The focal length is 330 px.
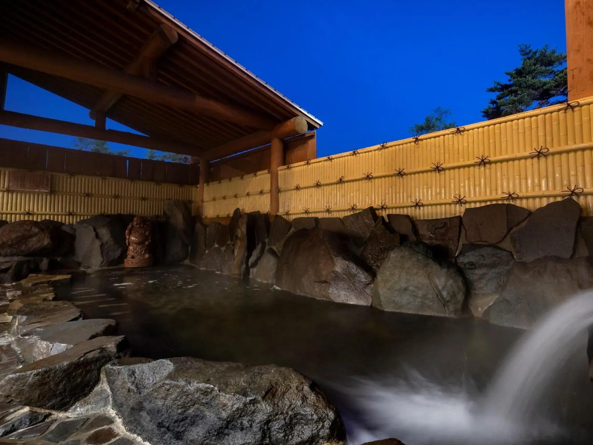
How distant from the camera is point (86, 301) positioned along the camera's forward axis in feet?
19.3

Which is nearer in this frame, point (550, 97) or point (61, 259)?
point (61, 259)

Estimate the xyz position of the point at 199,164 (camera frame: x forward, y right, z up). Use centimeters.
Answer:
(1463, -417, 253)

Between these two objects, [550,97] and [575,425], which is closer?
[575,425]

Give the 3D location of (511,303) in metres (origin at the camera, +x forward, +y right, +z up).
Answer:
(4.46, 2.93, -1.09)

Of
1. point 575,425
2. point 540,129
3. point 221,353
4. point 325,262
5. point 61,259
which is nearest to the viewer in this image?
point 575,425

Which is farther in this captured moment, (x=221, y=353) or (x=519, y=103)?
(x=519, y=103)

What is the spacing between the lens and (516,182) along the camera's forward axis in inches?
208

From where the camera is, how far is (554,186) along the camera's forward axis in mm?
4866

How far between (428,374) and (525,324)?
2.12m

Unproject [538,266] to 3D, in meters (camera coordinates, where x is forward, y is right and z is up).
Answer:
(4.38, 3.27, -0.60)

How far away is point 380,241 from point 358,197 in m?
1.65

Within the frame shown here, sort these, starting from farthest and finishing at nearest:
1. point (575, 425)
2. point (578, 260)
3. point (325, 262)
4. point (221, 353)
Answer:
1. point (325, 262)
2. point (578, 260)
3. point (221, 353)
4. point (575, 425)

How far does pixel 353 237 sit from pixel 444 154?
8.36ft

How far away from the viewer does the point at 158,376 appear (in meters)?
2.28

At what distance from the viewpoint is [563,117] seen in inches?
190

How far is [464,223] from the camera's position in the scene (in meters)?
5.62

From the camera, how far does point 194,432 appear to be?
6.41ft

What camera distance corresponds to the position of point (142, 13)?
7.40 m

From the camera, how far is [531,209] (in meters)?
5.09

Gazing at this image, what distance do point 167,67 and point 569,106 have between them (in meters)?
8.86

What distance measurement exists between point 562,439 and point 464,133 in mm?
5150

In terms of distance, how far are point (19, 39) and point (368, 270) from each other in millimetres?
8896
